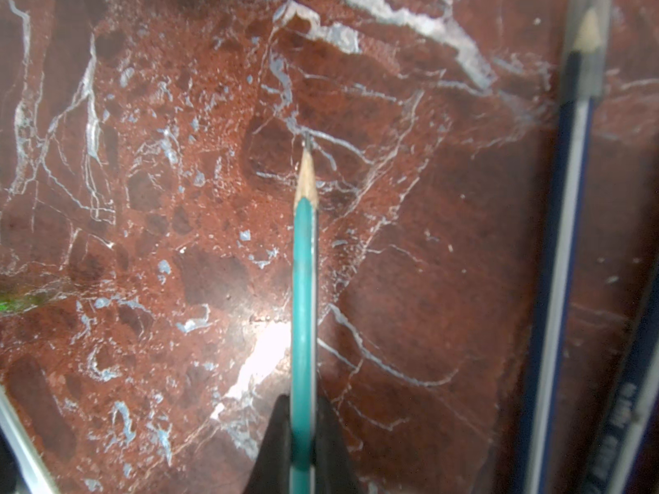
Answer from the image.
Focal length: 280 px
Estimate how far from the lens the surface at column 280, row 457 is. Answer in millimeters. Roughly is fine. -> 66 mm
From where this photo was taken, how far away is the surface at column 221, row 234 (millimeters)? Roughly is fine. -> 105 mm
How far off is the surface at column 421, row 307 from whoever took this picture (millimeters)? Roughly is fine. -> 95 mm
